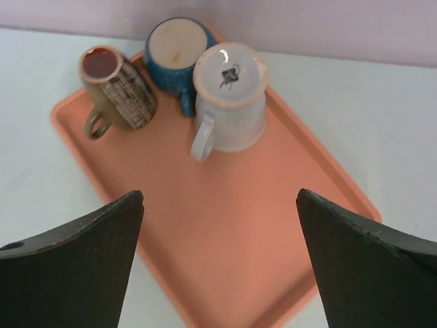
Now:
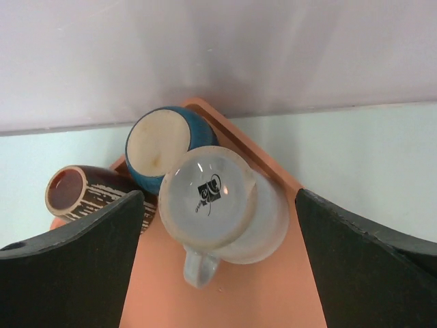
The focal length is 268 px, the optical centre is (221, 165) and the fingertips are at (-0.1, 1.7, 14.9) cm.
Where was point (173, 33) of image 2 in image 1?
out of view
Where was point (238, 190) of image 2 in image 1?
[253, 74]
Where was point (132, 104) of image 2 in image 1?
[133, 17]
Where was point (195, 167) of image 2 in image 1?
[222, 57]
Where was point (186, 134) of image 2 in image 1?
[203, 40]
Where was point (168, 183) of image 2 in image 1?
[202, 64]
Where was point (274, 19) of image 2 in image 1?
out of view
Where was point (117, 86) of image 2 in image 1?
out of view
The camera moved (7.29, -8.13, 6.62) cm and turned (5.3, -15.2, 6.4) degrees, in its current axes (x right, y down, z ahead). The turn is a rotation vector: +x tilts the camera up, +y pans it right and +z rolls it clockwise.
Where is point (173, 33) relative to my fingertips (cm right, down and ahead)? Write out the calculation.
In image 1: out of view, so can't triangulate
Depth ~ 20.7 cm
Right of the camera ~ -3.8 cm
Down from the camera ~ -10.4 cm
From the fingertips = (right, down, depth) - fingertips = (-3.8, -10.4, 20.7) - (-0.1, 1.7, 14.9) = (-3.7, -12.1, 5.8) cm
Is that point where the fingertips would close? no
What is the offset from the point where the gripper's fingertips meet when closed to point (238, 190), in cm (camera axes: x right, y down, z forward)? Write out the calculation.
In image 1: (253, 74)
Lens distortion: small
With the camera's turn undone = (253, 74) rotated by (-5.3, 15.2, -6.4) degrees = (317, 89)
Disparity in y = 89 - 190 = -101 px
Pixels from centre = 89 - 165 = -76 px
Depth = (focal length * move down - pixels from centre * move ahead) / disparity = (268 * (-8.13) - (-76) * 6.62) / (-101) = (-2178.84 - (-503.12)) / (-101) = -1675.72 / (-101) = 16.6 cm
Right of the camera = (x - centre x) * depth / focal length = (238 - 221) * 16.6 / 268 = 1.1 cm
Down from the camera = (y - centre y) * depth / focal length = (190 - 165) * 16.6 / 268 = 1.5 cm
From the fingertips = (right, down, depth) - fingertips = (1.1, 1.5, 16.6) - (-0.1, 1.7, 14.9) = (1.2, -0.2, 1.7) cm
Is that point where the fingertips would close? maybe
